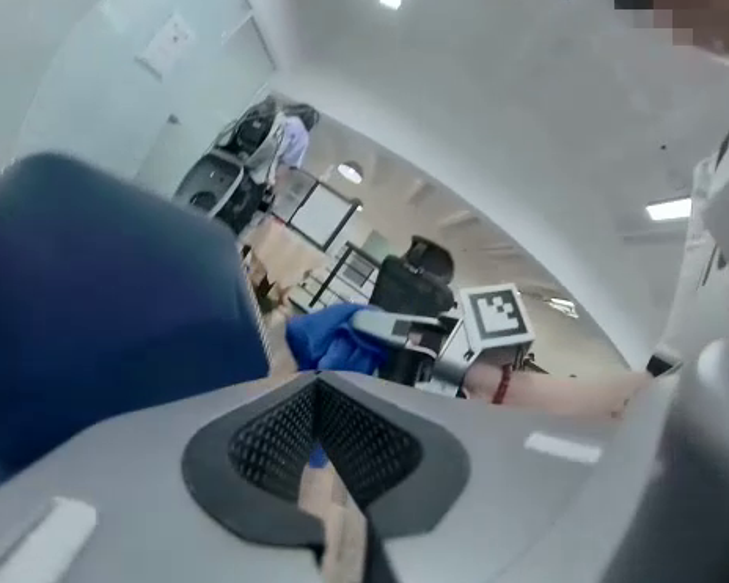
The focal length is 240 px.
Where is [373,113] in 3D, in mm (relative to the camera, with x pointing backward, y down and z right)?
(-2418, -2134, 188)

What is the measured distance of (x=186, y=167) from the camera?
1.95m

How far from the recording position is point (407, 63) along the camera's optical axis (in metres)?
2.31

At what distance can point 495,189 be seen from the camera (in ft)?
8.66

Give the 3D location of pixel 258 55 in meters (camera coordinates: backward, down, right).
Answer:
(-1.696, -2.657, -1.078)

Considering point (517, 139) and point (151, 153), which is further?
point (517, 139)

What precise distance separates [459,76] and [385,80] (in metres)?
1.03

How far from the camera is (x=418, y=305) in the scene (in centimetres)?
122.1

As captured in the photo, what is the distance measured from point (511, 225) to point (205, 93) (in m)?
3.78

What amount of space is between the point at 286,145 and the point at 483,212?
2402 mm

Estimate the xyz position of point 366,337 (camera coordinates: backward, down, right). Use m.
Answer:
(-0.273, 0.052, 0.003)

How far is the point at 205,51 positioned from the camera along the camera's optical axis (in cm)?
114.4

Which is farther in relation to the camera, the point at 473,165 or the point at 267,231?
the point at 473,165

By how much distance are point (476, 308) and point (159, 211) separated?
0.37 meters

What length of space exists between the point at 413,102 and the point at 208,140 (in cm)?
257.7

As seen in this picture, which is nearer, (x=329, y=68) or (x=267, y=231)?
(x=267, y=231)

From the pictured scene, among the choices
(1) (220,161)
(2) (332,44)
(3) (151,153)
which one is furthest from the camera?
(2) (332,44)

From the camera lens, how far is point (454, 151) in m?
2.54

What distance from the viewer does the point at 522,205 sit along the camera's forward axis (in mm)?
2695

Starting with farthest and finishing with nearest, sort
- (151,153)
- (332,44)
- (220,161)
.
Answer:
(332,44), (151,153), (220,161)

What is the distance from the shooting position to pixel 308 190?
1.79 metres

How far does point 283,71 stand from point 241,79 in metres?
0.76

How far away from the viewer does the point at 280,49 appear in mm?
1852
